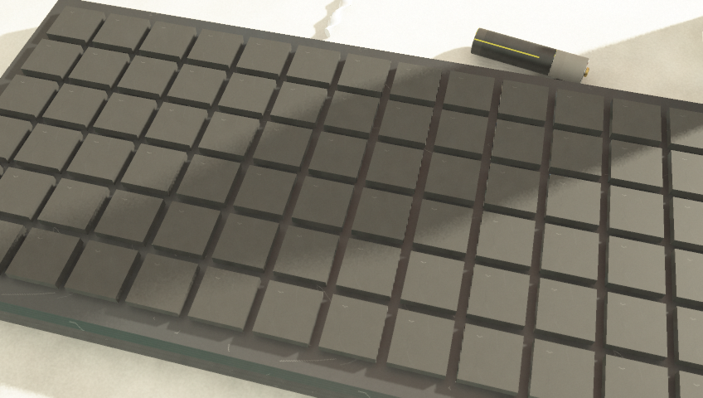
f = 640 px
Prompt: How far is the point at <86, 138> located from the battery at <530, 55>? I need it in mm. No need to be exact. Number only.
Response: 164

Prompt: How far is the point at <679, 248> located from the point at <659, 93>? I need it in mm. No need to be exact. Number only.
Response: 80

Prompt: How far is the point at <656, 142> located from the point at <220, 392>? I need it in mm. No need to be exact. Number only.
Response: 161

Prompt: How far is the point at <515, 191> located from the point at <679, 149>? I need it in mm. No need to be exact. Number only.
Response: 61

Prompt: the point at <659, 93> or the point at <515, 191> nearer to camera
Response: point at <515, 191>

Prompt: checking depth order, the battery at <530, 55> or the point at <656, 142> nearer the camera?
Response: point at <656, 142>

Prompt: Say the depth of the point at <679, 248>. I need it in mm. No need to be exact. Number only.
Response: 195

